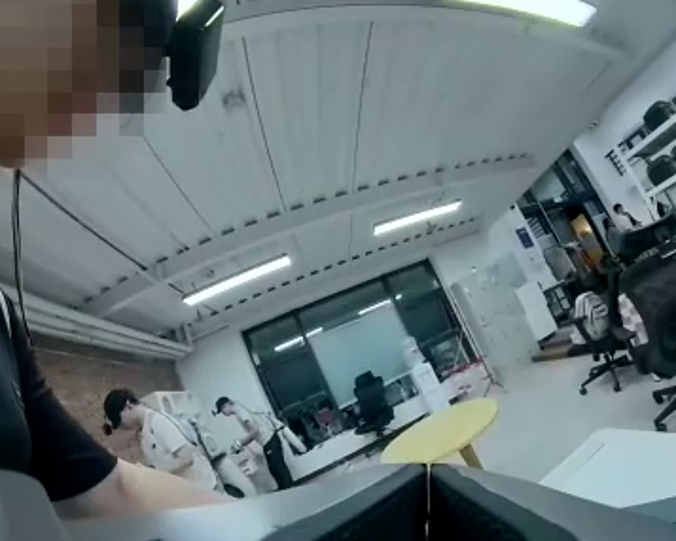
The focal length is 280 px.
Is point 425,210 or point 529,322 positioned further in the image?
point 529,322

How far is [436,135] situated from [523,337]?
3.498m

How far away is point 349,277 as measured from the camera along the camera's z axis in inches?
197.34

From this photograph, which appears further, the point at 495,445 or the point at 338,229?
the point at 338,229

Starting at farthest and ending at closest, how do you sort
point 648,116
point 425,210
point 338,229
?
point 338,229 > point 425,210 > point 648,116

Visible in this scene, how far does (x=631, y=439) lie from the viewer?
250 millimetres

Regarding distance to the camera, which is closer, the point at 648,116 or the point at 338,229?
the point at 648,116

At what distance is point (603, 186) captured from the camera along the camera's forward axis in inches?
147.36

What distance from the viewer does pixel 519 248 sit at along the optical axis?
15.627 ft

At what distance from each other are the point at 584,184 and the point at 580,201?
450mm

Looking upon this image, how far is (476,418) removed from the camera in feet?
3.300

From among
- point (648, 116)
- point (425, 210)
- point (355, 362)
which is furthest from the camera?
point (355, 362)

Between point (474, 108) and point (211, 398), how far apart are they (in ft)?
16.862

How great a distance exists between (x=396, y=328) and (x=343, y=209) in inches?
95.13

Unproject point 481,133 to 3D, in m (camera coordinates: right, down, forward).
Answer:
(1.507, -1.621, 2.881)

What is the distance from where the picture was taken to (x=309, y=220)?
3.131 m

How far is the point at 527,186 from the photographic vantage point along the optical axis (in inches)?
159.35

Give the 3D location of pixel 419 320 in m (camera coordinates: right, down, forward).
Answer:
(1.359, 0.838, 4.677)

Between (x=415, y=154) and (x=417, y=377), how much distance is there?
3048mm

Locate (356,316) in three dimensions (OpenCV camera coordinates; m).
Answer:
(0.300, 0.767, 4.796)

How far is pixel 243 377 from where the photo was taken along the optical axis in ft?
14.468

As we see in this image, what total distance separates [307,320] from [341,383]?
1.165 m

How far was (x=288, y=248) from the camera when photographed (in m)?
3.893
